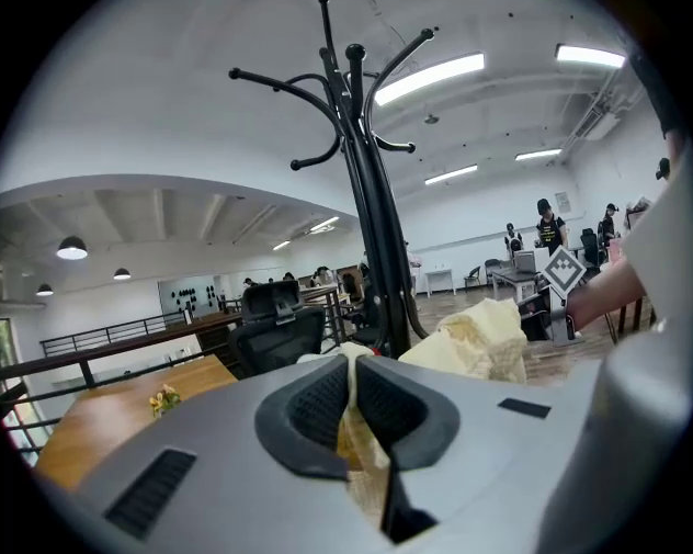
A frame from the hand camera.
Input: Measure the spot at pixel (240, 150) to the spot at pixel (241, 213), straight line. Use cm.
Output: Roughly 356.5 cm.
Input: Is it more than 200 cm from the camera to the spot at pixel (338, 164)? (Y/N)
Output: Y.
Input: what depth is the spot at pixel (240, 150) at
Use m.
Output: Roughly 1.274 m.
